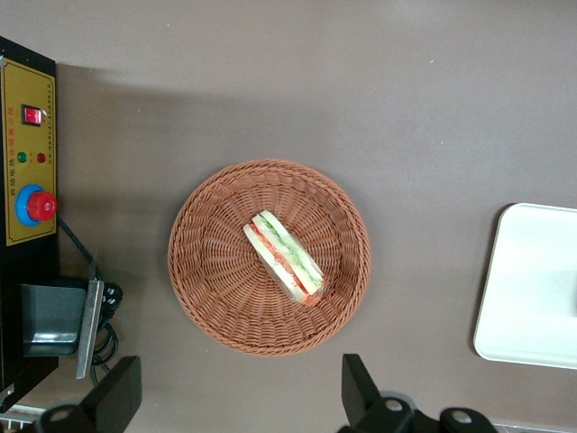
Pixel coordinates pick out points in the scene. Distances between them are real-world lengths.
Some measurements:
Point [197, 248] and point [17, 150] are 0.26 meters apart.
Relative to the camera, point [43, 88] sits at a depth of 0.49 meters.
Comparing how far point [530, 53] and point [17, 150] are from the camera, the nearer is point [17, 150].
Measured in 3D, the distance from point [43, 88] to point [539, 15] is 0.72 meters.
